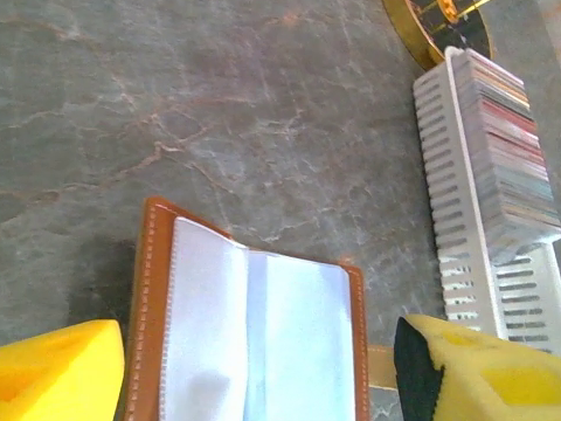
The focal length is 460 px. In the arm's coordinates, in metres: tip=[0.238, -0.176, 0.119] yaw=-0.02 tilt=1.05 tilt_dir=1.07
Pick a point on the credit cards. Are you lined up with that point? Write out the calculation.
Credit cards: at (513, 140)
Where the gripper would land, going straight down: (79, 360)
Gap right in the image ≈ 0.277 m
Gap up in the image ≈ 0.154 m
Image right, in the arm's axes = (cos(yaw), sin(yaw)) = (cos(-0.02), sin(-0.02)) = (1.000, -0.020)
Image up, in the arm's axes = (-sin(yaw), cos(yaw)) = (0.020, 1.000)
Move = gap right × image right + gap up × image up = 0.277 × (1.000, -0.020) + 0.154 × (0.020, 1.000) = (0.280, 0.148) m
Goal = tip + move = (0.238, -0.176) + (0.280, 0.148) = (0.518, -0.028) m
Distance to move = √(0.280² + 0.148²) = 0.317 m
Lined up (within 0.02 m)? 0.317 ≥ 0.02, so no
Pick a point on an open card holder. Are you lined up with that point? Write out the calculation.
Open card holder: at (250, 345)
Where the gripper would land, going straight down: (79, 360)
Gap right in the image ≈ 0.072 m
Gap up in the image ≈ 0.007 m
Image right, in the arm's axes = (cos(yaw), sin(yaw)) = (cos(-0.02), sin(-0.02)) = (1.000, -0.020)
Image up, in the arm's axes = (-sin(yaw), cos(yaw)) = (0.020, 1.000)
Move = gap right × image right + gap up × image up = 0.072 × (1.000, -0.020) + 0.007 × (0.020, 1.000) = (0.072, 0.006) m
Goal = tip + move = (0.238, -0.176) + (0.072, 0.006) = (0.310, -0.170) m
Distance to move = √(0.072² + 0.006²) = 0.072 m
Lined up (within 0.02 m)? 0.072 ≥ 0.02, so no
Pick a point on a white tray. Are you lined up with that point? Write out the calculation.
White tray: at (441, 170)
Where the gripper would land, going straight down: (79, 360)
Gap right in the image ≈ 0.239 m
Gap up in the image ≈ 0.135 m
Image right, in the arm's axes = (cos(yaw), sin(yaw)) = (cos(-0.02), sin(-0.02)) = (1.000, -0.020)
Image up, in the arm's axes = (-sin(yaw), cos(yaw)) = (0.020, 1.000)
Move = gap right × image right + gap up × image up = 0.239 × (1.000, -0.020) + 0.135 × (0.020, 1.000) = (0.242, 0.130) m
Goal = tip + move = (0.238, -0.176) + (0.242, 0.130) = (0.480, -0.046) m
Distance to move = √(0.242² + 0.130²) = 0.275 m
Lined up (within 0.02 m)? 0.275 ≥ 0.02, so no
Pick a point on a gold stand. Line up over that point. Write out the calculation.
Gold stand: at (431, 0)
Where the gripper would land, going straight down: (79, 360)
Gap right in the image ≈ 0.270 m
Gap up in the image ≈ 0.315 m
Image right, in the arm's axes = (cos(yaw), sin(yaw)) = (cos(-0.02), sin(-0.02)) = (1.000, -0.020)
Image up, in the arm's axes = (-sin(yaw), cos(yaw)) = (0.020, 1.000)
Move = gap right × image right + gap up × image up = 0.270 × (1.000, -0.020) + 0.315 × (0.020, 1.000) = (0.276, 0.310) m
Goal = tip + move = (0.238, -0.176) + (0.276, 0.310) = (0.514, 0.134) m
Distance to move = √(0.276² + 0.310²) = 0.415 m
Lined up to begin with (within 0.02 m)? 0.415 ≥ 0.02, so no
